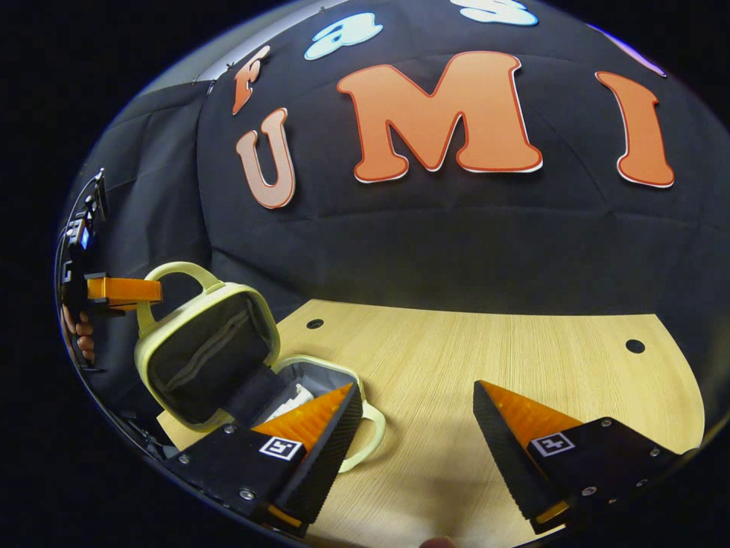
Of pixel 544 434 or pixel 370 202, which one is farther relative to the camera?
pixel 370 202

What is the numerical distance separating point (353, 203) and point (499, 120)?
1.183ft

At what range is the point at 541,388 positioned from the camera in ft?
0.982

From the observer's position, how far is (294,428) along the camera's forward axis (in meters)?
0.091

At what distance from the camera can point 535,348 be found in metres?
0.392

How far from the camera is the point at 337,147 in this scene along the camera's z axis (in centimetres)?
47.2

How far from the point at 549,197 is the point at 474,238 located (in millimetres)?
177

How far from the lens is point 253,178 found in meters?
0.646

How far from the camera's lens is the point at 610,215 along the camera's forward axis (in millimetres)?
261

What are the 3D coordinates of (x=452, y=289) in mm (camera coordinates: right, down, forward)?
(205, 41, 549)

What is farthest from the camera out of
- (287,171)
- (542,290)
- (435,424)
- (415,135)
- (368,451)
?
(287,171)

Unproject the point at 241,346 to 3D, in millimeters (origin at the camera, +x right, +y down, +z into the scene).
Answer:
(-222, 137, 373)

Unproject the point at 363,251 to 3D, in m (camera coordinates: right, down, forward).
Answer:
(-0.006, -0.062, 0.603)

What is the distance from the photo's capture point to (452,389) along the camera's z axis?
0.377m

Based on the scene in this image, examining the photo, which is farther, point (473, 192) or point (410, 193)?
point (410, 193)

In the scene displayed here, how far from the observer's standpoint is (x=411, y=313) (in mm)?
649

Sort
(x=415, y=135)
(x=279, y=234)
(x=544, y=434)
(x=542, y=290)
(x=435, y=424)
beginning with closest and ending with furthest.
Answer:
(x=544, y=434) → (x=435, y=424) → (x=415, y=135) → (x=542, y=290) → (x=279, y=234)

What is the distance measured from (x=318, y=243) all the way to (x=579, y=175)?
62.9 centimetres

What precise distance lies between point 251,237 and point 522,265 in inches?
32.28

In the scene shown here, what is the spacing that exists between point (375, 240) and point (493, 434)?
0.516 meters

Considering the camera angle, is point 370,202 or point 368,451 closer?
point 368,451

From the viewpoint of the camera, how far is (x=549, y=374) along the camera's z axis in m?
0.319

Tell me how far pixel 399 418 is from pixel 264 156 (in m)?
0.774
